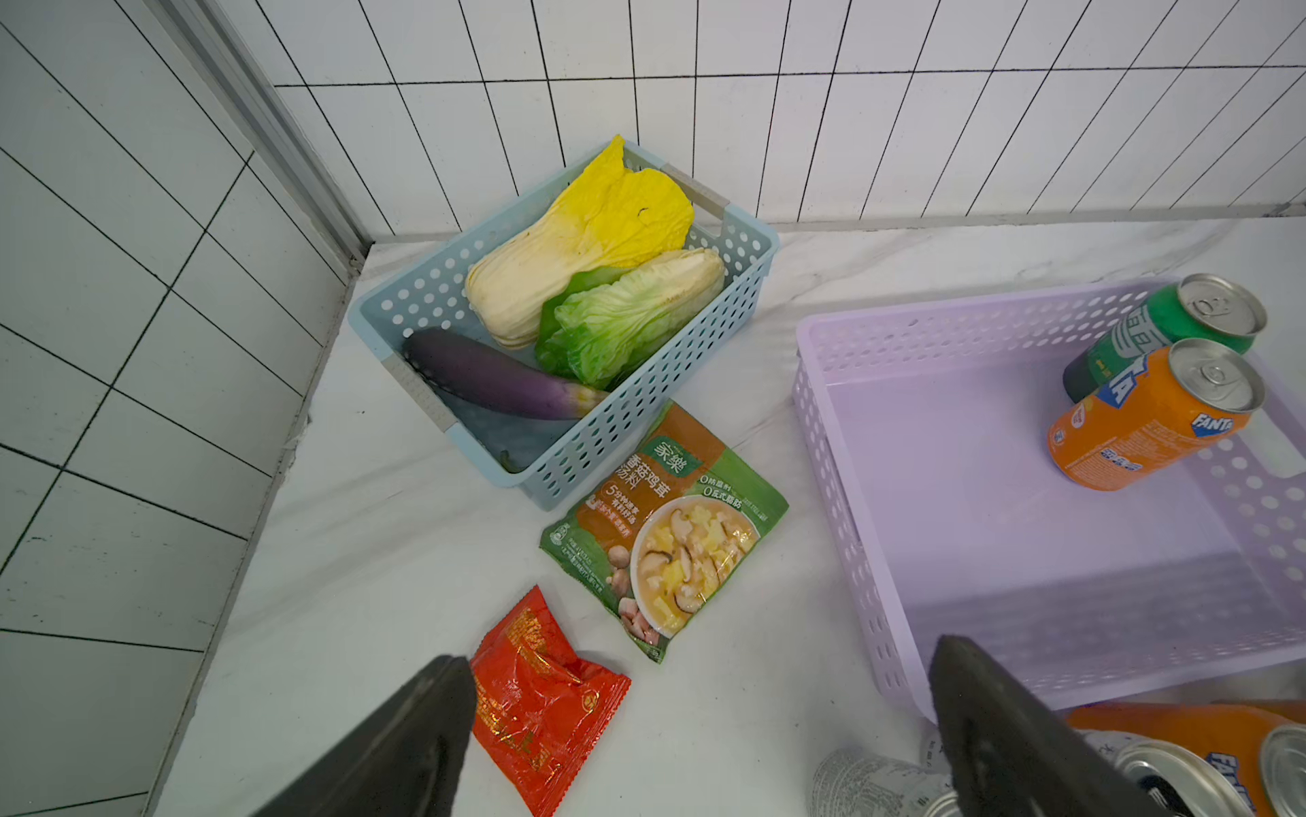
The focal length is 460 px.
Can you tell whether the green snack packet at pixel 655,540 is broader than 20cm?

No.

Pick the nearer of the green snack packet at pixel 655,540 and the silver can at pixel 864,784.

I'd say the silver can.

Ranking the orange aluminium drink can at pixel 1185,395 and the lilac basket by distance from the camera, which comes out farther?

It would be the lilac basket.

